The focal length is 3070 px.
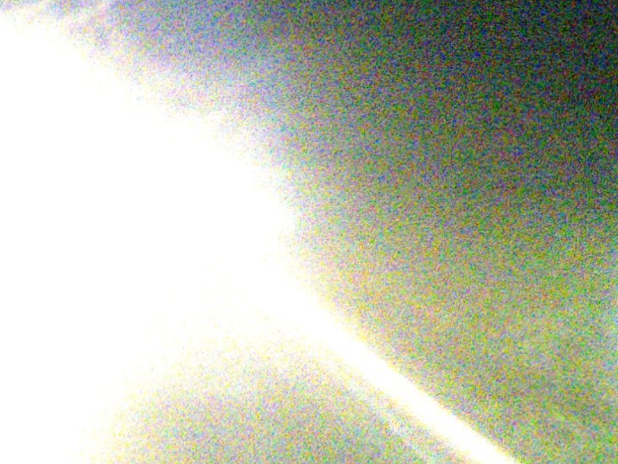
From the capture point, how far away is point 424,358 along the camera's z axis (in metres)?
23.2

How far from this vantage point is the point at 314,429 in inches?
713

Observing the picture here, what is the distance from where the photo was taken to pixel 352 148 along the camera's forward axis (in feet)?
232

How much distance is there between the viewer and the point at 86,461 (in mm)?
15951

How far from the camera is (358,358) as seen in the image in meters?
25.5

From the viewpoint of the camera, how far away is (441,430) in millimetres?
18021
